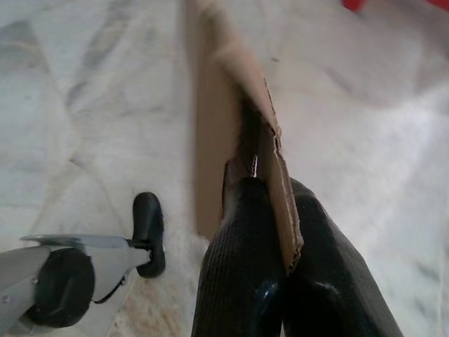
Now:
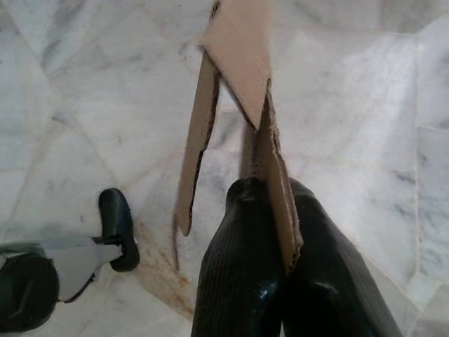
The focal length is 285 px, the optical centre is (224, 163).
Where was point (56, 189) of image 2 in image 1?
[65, 232]
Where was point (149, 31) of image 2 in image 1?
[174, 83]
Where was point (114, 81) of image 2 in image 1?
[134, 130]
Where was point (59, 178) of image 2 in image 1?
[69, 221]
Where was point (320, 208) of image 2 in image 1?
on the gripper
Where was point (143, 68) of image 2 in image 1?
[164, 120]
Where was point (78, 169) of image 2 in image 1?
[90, 215]
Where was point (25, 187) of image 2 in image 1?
[36, 226]
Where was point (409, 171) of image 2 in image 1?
[433, 265]
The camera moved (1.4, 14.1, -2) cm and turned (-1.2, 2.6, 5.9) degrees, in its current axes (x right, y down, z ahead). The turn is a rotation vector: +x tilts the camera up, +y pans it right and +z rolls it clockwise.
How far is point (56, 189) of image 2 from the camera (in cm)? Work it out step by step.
In image 1: (65, 232)
Lens distortion: small
Without the rotation = (65, 232) rotated by (1.2, -2.6, -5.9) degrees = (56, 244)
Disparity in y = 244 − 189 = 55 px
Pixels from centre = 244 − 163 = 81 px
Depth = (focal length × move down − pixels from centre × move ahead) ÷ disparity = (285 × 14.1 − 81 × (-2)) ÷ 55 = (4018.5 − (-162)) ÷ 55 = 4180.5 ÷ 55 = 76.0 cm
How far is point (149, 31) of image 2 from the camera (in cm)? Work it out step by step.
In image 1: (174, 83)
Lens distortion: small
Without the rotation = (174, 83) rotated by (1.2, -2.6, -5.9) degrees = (152, 82)
Disparity in y = 82 − 31 = 51 px
Pixels from centre = 82 − 163 = -81 px
Depth = (focal length × move down − pixels from centre × move ahead) ÷ disparity = (285 × 14.1 − (-81) × (-2)) ÷ 51 = (4018.5 − 162) ÷ 51 = 3856.5 ÷ 51 = 75.6 cm
